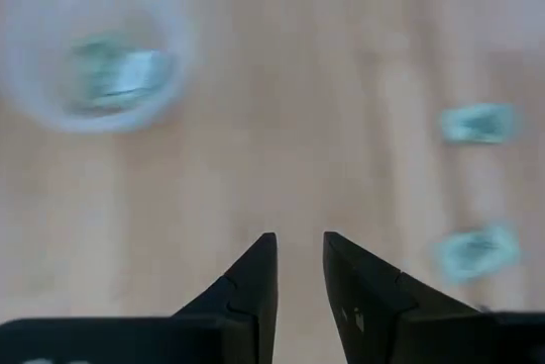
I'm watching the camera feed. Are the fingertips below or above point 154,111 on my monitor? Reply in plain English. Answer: In the picture, the fingertips are below point 154,111.
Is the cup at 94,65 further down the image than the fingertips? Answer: No.
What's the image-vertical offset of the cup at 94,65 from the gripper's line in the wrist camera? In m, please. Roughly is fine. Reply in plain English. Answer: 0.06 m up.
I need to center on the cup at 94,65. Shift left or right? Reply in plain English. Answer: Left, as far as I can tell.
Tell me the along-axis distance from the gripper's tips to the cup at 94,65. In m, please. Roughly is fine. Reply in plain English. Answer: I'd say 0.15 m.
